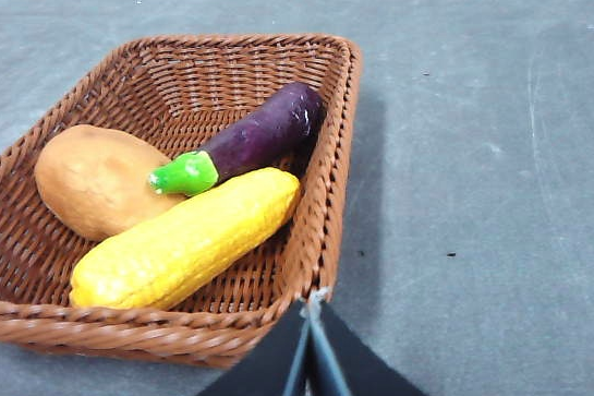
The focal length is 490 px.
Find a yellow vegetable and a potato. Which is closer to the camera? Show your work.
Yellow vegetable: pixel (150, 265), depth ≈ 21.9 cm
Potato: pixel (93, 169), depth ≈ 24.7 cm
Depths: 21.9 < 24.7
Answer: yellow vegetable
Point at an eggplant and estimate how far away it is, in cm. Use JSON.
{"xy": [291, 115], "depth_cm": 31.4}
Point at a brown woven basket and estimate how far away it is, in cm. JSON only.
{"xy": [168, 90], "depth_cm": 40.0}
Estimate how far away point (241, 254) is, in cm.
25.6
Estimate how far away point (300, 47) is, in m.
0.378
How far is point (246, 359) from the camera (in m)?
0.094
